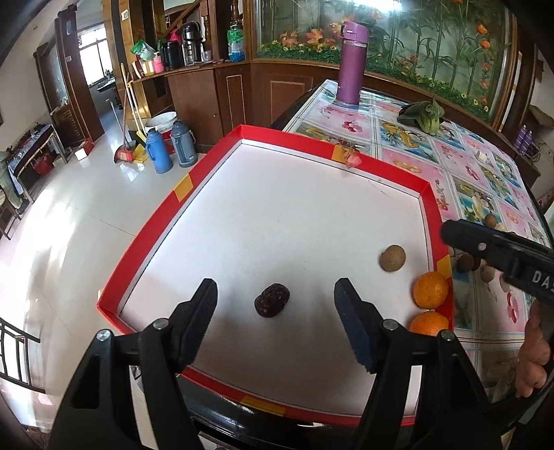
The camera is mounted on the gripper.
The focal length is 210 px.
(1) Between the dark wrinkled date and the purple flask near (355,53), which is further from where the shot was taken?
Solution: The purple flask.
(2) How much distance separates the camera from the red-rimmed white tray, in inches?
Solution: 8.1 in.
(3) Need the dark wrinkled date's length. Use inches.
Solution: 1.1 in.
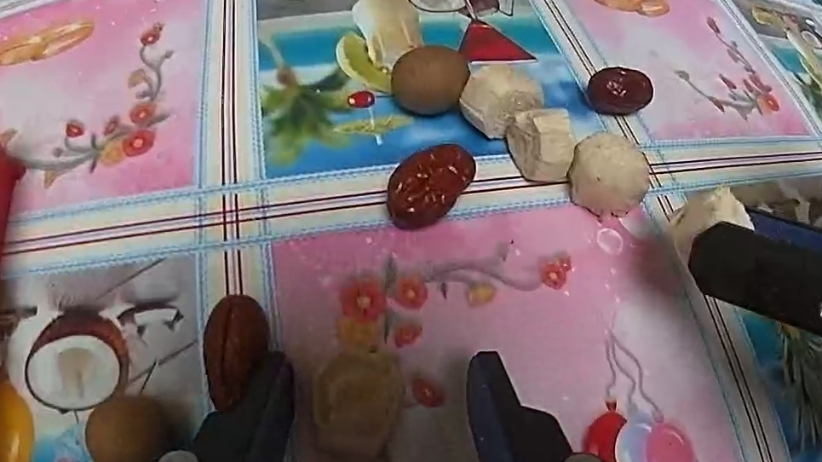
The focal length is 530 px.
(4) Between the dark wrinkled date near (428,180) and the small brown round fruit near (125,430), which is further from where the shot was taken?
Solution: The dark wrinkled date.
